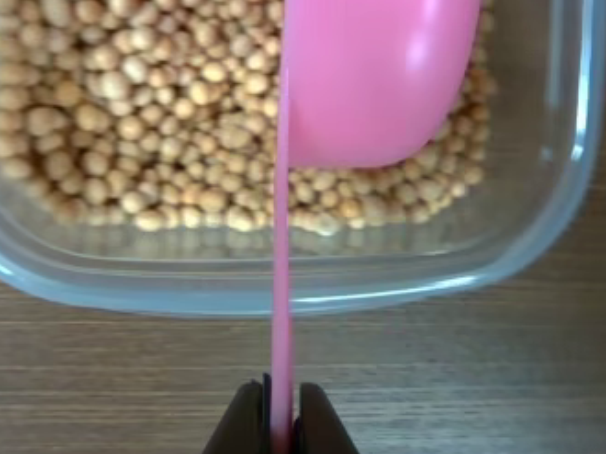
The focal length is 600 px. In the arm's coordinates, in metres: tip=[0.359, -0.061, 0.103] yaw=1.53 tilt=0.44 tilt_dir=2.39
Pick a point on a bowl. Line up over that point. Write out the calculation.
Bowl: at (184, 271)
Where the gripper would land: (223, 325)
Error right in the picture ≈ -0.009 m
Error up in the picture ≈ 0.013 m
Picture right, in the arm's axes = (cos(yaw), sin(yaw)) = (cos(1.53), sin(1.53)) = (0.041, 0.999)
Picture up, in the arm's axes = (-sin(yaw), cos(yaw)) = (-0.999, 0.041)
Move = error right · picture right + error up · picture up = -0.009 · (0.041, 0.999) + 0.013 · (-0.999, 0.041) = (-0.013, -0.008) m
Target = tip + move = (0.359, -0.061) + (-0.013, -0.008) = (0.346, -0.069) m
Distance to move = √((-0.013)² + (-0.008)²) = 0.015 m
Lined up before moving (within 0.02 m)? 0.015 < 0.02, so yes
